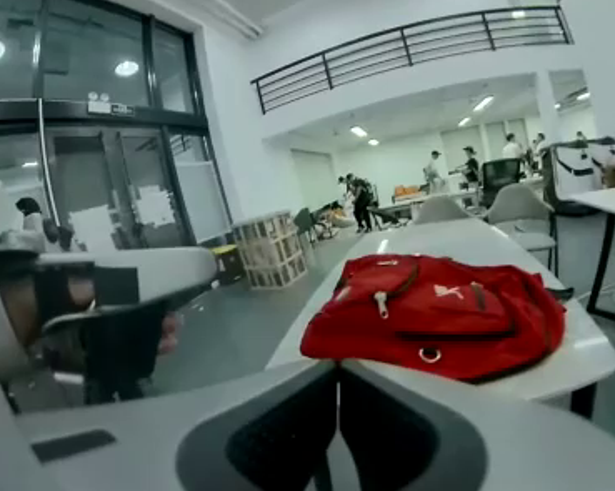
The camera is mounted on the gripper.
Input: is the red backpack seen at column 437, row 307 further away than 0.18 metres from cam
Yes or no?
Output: Yes
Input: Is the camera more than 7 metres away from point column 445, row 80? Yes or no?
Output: No
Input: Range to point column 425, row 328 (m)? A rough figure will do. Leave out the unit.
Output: 0.4
